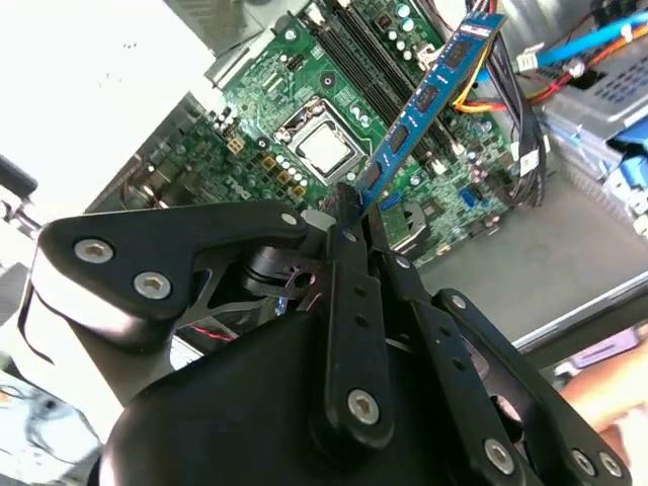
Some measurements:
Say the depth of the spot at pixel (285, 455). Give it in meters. Around 0.060 meters.
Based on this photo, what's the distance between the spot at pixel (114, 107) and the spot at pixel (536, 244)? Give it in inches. It comes to 12.2 inches.
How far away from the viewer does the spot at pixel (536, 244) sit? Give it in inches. Its depth is about 12.7 inches.
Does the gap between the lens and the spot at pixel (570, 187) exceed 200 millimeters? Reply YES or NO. YES
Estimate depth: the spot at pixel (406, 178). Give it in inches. Roughly 13.9 inches from the viewpoint.
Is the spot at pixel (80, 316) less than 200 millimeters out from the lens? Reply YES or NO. YES
